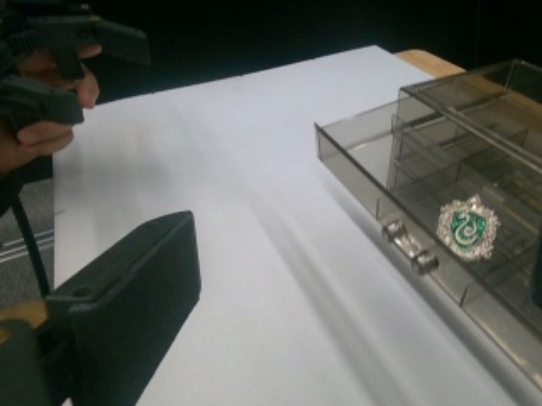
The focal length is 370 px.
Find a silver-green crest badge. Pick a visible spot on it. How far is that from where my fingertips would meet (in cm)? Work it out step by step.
Where the fingertips would meet: pixel (352, 224), depth ≈ 11.2 cm
Silver-green crest badge: pixel (470, 224), depth ≈ 20.9 cm
Ahead = object depth - fingertip depth = 20.9 - 11.2 = 9.7 cm
Right of the fingertips ≈ 7.5 cm
Down from the fingertips ≈ 0.6 cm
Distance = sqrt(ahead^2 + right^2 + down^2) = sqrt(9.7^2 + 7.5^2 + 0.6^2) = 12.3 cm
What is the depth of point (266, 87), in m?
0.53
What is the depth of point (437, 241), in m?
0.18
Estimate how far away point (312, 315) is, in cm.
25.5
